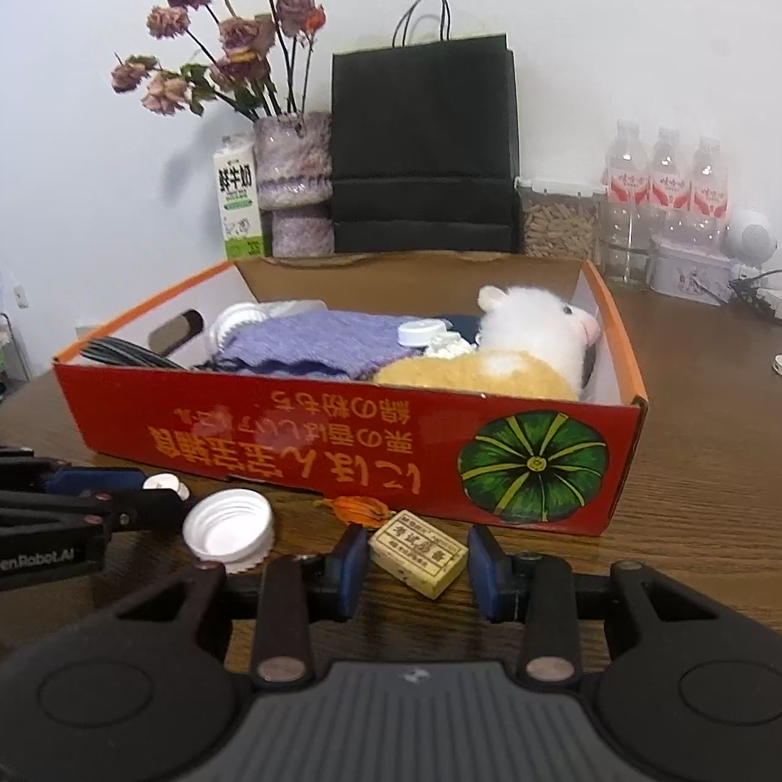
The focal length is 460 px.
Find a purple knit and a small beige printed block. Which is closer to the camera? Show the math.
Purple knit: at (313, 346), depth ≈ 23.7 cm
Small beige printed block: at (418, 552), depth ≈ 15.6 cm
Depths: 15.6 < 23.7
Closer to the camera: small beige printed block
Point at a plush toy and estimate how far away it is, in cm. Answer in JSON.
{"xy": [528, 328], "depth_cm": 21.1}
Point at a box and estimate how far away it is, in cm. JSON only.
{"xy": [270, 438], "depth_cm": 19.8}
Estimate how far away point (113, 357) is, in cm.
20.3
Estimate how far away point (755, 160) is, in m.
0.447
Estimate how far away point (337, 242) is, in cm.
61.4
